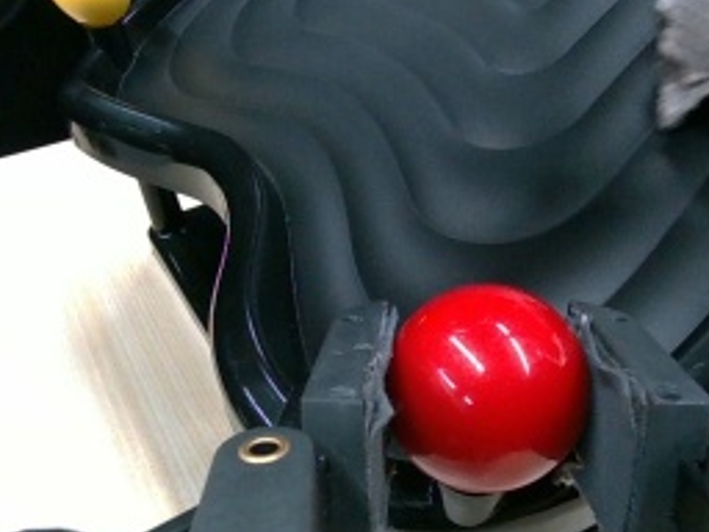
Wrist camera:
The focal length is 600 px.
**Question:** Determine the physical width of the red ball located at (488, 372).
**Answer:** 2.7cm

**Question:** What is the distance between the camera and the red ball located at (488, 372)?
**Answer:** 7.9cm

